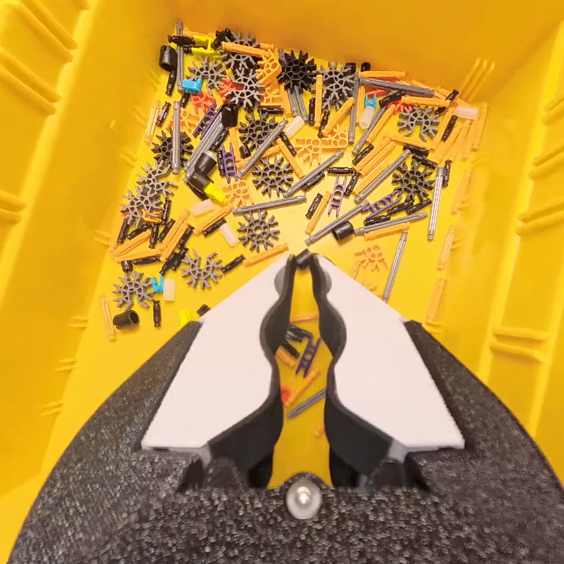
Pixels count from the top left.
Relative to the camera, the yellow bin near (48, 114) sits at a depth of 5.6 in.
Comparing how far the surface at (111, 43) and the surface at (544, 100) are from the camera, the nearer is the surface at (544, 100).
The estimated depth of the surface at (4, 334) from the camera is 5.7 in.
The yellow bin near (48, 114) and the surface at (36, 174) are 1.0 in apart.
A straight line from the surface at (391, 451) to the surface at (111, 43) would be 7.9 in long.
